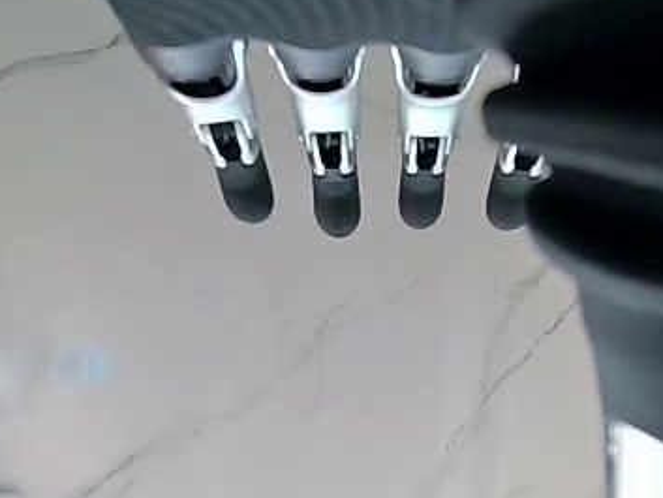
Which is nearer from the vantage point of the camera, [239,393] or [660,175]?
[660,175]

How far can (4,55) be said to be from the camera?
0.714 meters

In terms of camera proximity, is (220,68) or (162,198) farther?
(162,198)

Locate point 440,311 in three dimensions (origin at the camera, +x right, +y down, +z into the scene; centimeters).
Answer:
(18.4, 10.5, 99.4)

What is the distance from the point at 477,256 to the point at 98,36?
0.643 metres

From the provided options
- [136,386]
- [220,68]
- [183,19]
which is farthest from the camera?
[136,386]

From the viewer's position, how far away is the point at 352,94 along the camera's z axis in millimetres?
150

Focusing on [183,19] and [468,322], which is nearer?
[183,19]

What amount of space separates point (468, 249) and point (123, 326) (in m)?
0.577

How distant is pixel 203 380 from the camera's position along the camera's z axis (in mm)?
787

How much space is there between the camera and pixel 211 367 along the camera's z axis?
2.601 ft

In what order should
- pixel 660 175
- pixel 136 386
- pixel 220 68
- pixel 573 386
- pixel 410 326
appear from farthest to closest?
pixel 573 386 → pixel 410 326 → pixel 136 386 → pixel 220 68 → pixel 660 175

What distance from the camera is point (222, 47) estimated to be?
107 millimetres

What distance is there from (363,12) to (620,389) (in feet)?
0.188

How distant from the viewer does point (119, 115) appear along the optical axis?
0.767 m

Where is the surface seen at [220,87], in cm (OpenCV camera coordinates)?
(-2.1, -3.1, 12.6)

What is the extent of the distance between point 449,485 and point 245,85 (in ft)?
3.268

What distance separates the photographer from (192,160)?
31.60 inches

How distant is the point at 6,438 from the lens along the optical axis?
2.223ft

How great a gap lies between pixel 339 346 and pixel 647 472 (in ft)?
2.724

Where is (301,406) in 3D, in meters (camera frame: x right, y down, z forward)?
(-0.048, 0.232, 0.853)

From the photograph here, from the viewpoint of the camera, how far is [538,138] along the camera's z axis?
0.207 feet

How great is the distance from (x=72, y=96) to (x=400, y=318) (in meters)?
0.526
